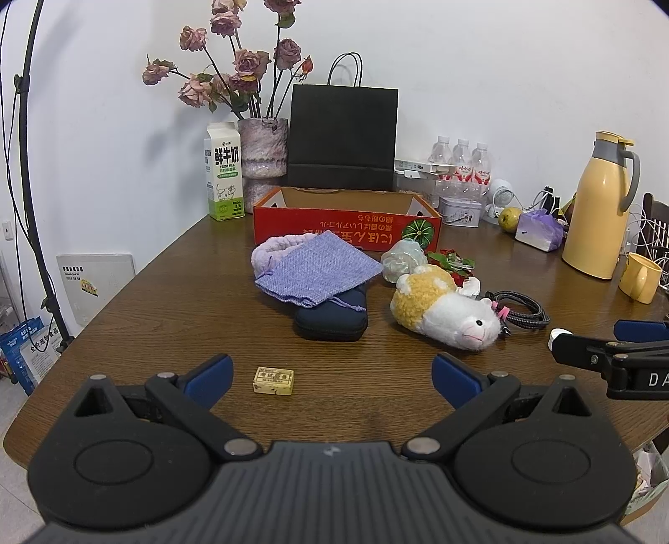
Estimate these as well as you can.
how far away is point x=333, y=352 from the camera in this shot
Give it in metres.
The camera is 0.295 m from point x=333, y=352.
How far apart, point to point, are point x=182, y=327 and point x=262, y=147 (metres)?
About 0.505 m.
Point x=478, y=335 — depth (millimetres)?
The depth is 261 mm.
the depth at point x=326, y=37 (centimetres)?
That's 65.4 cm.
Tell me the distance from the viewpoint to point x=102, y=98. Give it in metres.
It's roughly 0.666 m from the lens.
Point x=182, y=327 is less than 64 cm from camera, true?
Yes.
